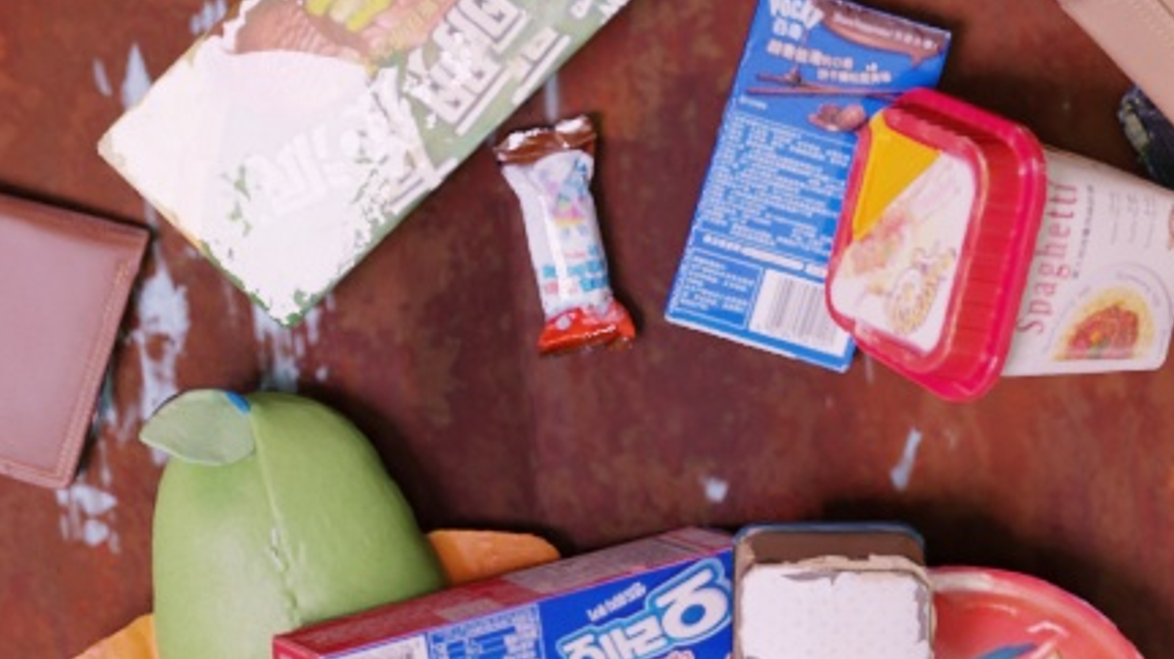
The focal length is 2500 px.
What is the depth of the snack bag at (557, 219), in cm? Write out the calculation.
Endpoints: (541, 126), (586, 347)
Physical size ~ 9.9 cm
Size in the image = sqrt((586 - 541)**2 + (347 - 126)**2) = 226 px
Distance from the camera = focal length * physical size / size in the image = 2500 * 9.9 / 226 = 109.5 cm
